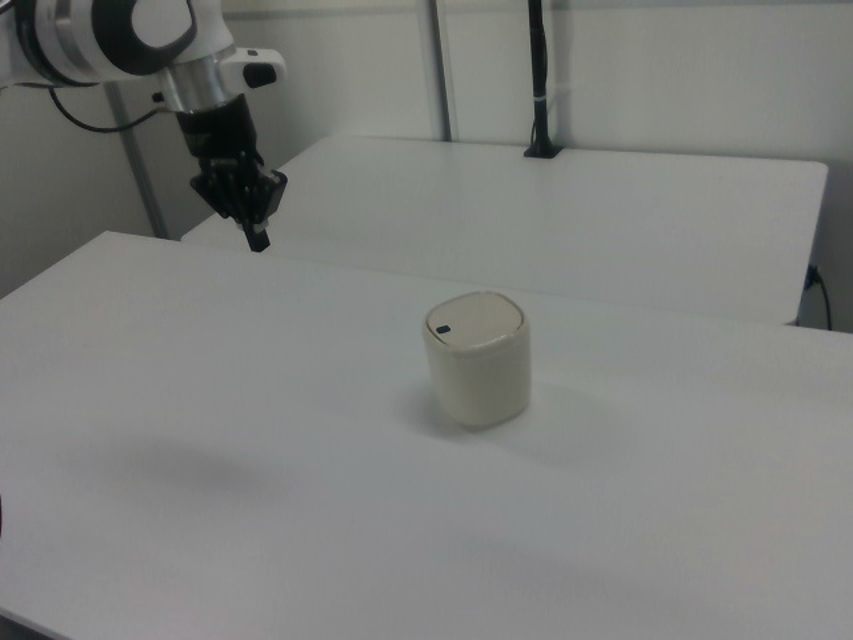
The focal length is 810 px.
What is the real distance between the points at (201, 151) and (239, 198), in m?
0.068
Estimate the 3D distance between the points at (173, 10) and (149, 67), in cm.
5.6
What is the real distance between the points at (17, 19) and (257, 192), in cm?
28.8
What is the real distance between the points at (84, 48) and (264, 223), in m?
0.282
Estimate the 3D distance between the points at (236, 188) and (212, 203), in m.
0.057
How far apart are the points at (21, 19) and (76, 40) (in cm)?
6.8
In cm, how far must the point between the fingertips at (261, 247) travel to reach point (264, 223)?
3.4
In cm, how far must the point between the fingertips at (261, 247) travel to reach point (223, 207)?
6.4
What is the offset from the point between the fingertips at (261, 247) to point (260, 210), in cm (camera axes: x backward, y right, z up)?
5.5, 1.0, 3.7
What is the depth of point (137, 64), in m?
0.725
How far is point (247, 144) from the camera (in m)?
0.866
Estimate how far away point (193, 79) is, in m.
0.807
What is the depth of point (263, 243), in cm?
93.9
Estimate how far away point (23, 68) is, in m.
0.750
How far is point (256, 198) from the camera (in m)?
0.916
